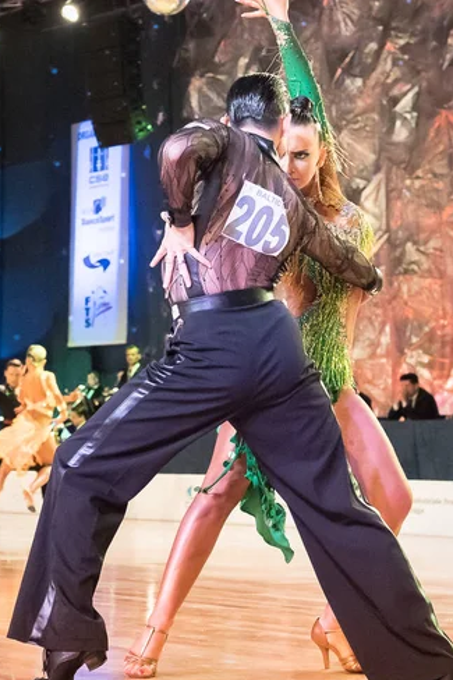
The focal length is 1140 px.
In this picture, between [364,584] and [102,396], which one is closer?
[364,584]

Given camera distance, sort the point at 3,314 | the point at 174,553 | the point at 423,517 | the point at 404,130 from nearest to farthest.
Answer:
the point at 174,553 → the point at 423,517 → the point at 404,130 → the point at 3,314

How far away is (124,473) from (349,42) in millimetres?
10942

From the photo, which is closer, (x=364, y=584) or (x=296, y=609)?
(x=364, y=584)

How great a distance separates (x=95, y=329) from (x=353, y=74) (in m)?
4.63

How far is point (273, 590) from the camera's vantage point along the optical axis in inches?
203

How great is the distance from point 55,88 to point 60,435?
19.2 ft

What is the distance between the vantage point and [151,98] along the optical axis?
559 inches

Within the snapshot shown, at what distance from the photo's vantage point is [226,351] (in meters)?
2.56

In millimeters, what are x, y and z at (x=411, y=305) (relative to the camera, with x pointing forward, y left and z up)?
(12289, -1995, 368)

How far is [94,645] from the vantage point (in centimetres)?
254

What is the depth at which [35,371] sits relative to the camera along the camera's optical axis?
32.5 ft

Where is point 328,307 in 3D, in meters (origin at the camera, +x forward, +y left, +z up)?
(3.23, -0.29, 0.09)

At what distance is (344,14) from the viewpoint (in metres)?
12.8

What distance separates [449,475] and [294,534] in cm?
128

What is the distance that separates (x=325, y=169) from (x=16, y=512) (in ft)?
30.2

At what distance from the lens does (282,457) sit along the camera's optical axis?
2.62 metres

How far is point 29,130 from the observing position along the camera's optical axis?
15969 millimetres

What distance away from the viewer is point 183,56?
1406 cm

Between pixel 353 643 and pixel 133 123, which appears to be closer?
pixel 353 643

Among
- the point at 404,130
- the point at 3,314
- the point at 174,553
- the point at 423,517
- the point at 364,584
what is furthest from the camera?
the point at 3,314

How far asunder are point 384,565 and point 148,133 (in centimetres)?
1146

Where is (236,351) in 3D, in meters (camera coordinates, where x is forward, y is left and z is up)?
(2.56, -0.02, -0.03)
